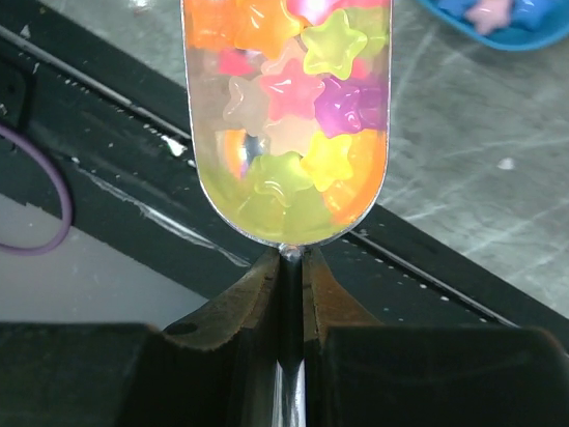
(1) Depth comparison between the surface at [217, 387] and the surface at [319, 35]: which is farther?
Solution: surface at [319, 35]
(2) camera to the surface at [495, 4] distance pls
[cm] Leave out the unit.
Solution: 21.3
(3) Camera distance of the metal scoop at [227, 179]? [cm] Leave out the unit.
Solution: 12.6
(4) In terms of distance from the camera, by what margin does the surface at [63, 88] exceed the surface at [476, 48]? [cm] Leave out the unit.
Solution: 6.7
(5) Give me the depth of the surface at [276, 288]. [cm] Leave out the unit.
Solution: 10.6
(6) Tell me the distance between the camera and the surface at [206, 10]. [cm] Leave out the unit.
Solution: 11.4
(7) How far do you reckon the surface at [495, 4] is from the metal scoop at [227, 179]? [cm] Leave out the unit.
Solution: 19.1
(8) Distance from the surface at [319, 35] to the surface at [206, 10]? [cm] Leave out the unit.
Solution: 3.2
